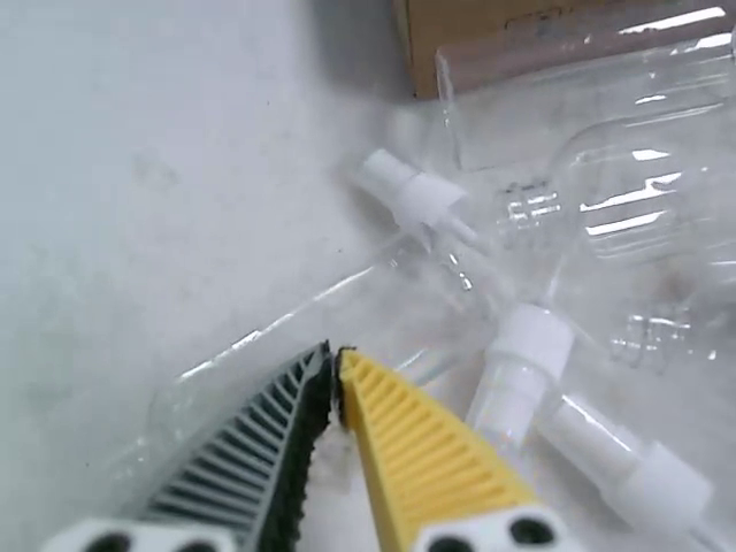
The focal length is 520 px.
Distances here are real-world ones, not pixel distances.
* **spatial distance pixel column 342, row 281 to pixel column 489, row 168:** 6.6 centimetres
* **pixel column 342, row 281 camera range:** 17.9 centimetres
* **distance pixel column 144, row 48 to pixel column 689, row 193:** 23.6 centimetres
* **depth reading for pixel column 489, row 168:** 18.5 centimetres
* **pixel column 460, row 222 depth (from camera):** 17.7 centimetres
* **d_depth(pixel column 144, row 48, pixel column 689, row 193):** 7.6 centimetres
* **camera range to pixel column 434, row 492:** 8.6 centimetres
